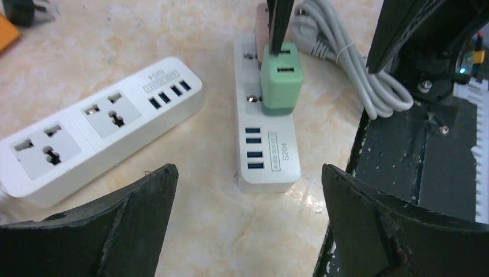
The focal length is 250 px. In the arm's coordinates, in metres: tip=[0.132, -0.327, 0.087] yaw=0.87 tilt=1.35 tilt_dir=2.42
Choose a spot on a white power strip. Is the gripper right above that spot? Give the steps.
White power strip: at (56, 155)
Where the gripper would land: (241, 200)
Gap right in the picture ≈ -0.135 m
Gap up in the picture ≈ 0.019 m
Picture right, in the arm's axes = (cos(yaw), sin(yaw)) = (cos(0.87), sin(0.87)) = (0.645, 0.764)
Picture up, in the arm's axes = (-sin(yaw), cos(yaw)) = (-0.764, 0.645)
Move = gap right × picture right + gap up × picture up = -0.135 × (0.645, 0.764) + 0.019 × (-0.764, 0.645) = (-0.102, -0.091) m
New position = tip + move = (0.132, -0.327) + (-0.102, -0.091) = (0.030, -0.418) m
Length of the move = √((-0.102)² + (-0.091)²) = 0.137 m
Lined up (within 0.02 m)? 0.137 ≥ 0.02, so no
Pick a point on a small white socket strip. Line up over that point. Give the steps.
Small white socket strip: at (269, 164)
Where the gripper would land: (241, 200)
Gap right in the picture ≈ 0.020 m
Gap up in the picture ≈ 0.022 m
Picture right, in the arm's axes = (cos(yaw), sin(yaw)) = (cos(0.87), sin(0.87)) = (0.645, 0.764)
Picture up, in the arm's axes = (-sin(yaw), cos(yaw)) = (-0.764, 0.645)
Move = gap right × picture right + gap up × picture up = 0.020 × (0.645, 0.764) + 0.022 × (-0.764, 0.645) = (-0.004, 0.029) m
New position = tip + move = (0.132, -0.327) + (-0.004, 0.029) = (0.128, -0.298) m
Length of the move = √((-0.004)² + 0.029²) = 0.029 m
Lined up before the move (within 0.02 m)? 0.029 ≥ 0.02, so no
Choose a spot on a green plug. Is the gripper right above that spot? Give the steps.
Green plug: at (281, 71)
Where the gripper would land: (241, 200)
Gap right in the picture ≈ 0.024 m
Gap up in the picture ≈ 0.077 m
Picture right, in the arm's axes = (cos(yaw), sin(yaw)) = (cos(0.87), sin(0.87)) = (0.645, 0.764)
Picture up, in the arm's axes = (-sin(yaw), cos(yaw)) = (-0.764, 0.645)
Move = gap right × picture right + gap up × picture up = 0.024 × (0.645, 0.764) + 0.077 × (-0.764, 0.645) = (-0.043, 0.068) m
New position = tip + move = (0.132, -0.327) + (-0.043, 0.068) = (0.089, -0.259) m
Length of the move = √((-0.043)² + 0.068²) = 0.080 m
Lined up (within 0.02 m)? 0.080 ≥ 0.02, so no
